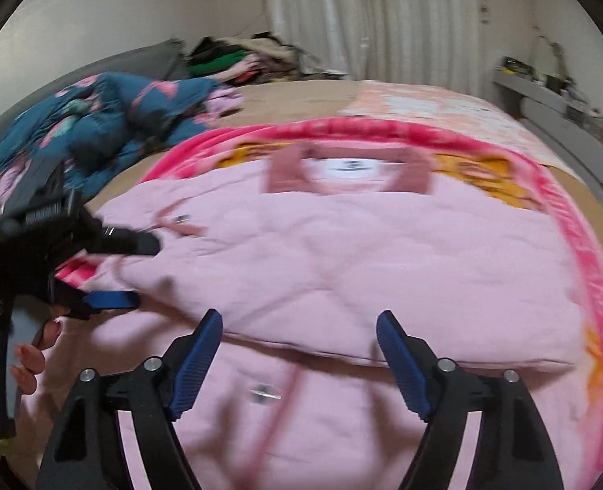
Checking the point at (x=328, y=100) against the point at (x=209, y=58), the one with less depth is the point at (x=328, y=100).
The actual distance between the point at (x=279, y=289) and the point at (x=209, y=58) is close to 2119 mm.
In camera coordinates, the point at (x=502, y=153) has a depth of 345 mm.
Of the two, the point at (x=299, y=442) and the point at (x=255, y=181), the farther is the point at (x=255, y=181).
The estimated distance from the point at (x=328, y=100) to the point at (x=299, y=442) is 995 mm.
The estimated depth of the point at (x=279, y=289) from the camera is 178 mm.
